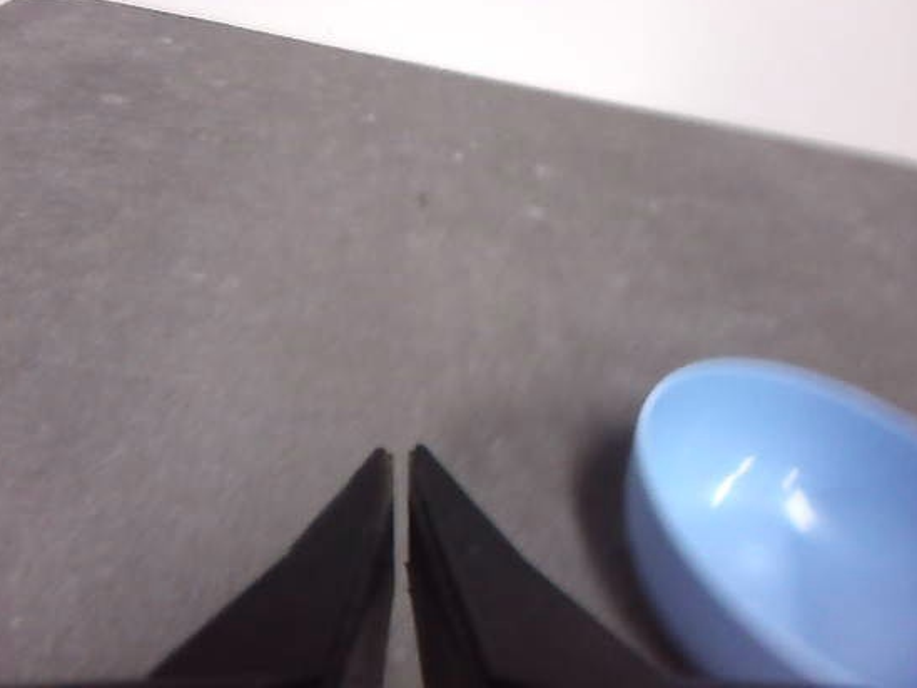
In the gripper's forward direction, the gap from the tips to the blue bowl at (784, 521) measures 0.142 meters.
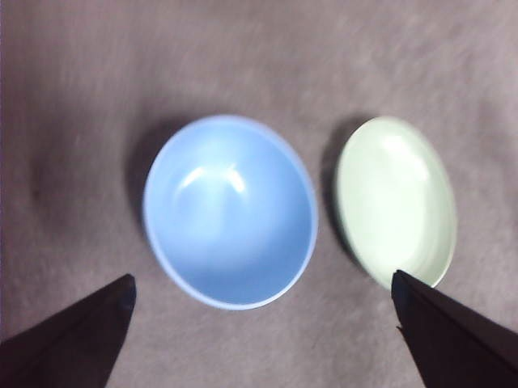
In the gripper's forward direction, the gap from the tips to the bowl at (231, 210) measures 0.184 meters.
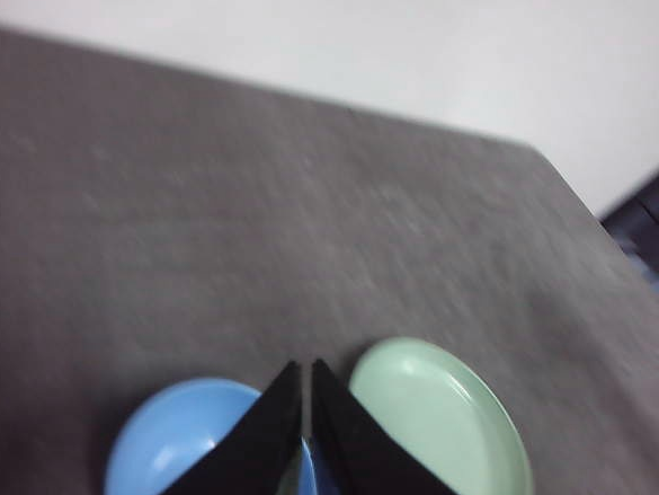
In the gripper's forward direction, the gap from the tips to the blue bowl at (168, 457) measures 0.183 meters.
